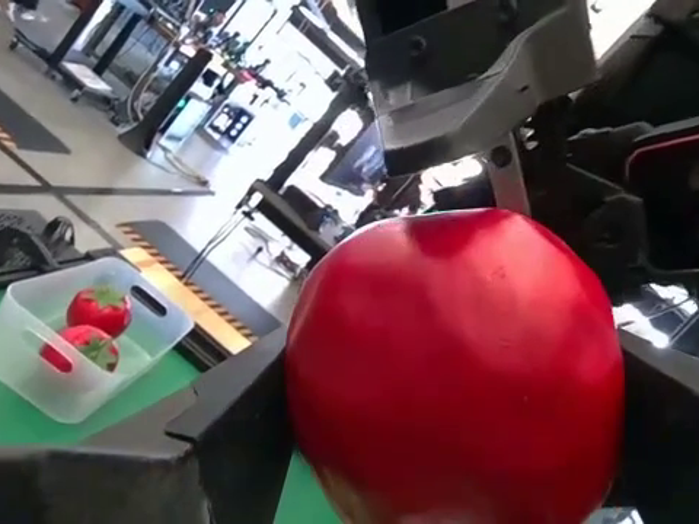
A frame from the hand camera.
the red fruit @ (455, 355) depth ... 2.9 inches
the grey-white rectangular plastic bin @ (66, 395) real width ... 5.9 inches
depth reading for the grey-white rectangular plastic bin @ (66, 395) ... 18.0 inches
